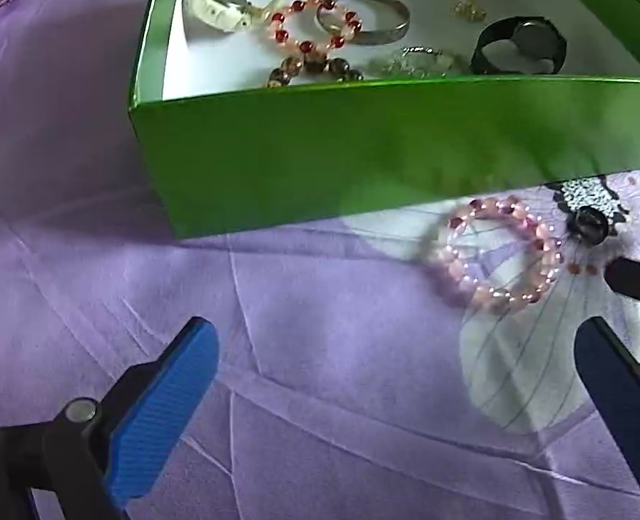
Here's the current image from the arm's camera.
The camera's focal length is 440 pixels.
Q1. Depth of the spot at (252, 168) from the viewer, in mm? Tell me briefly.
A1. Close to 143 mm.

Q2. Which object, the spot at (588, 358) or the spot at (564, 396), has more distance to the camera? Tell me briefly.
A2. I'd go with the spot at (564, 396).

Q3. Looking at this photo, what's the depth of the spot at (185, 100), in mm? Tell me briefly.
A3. That's 111 mm.

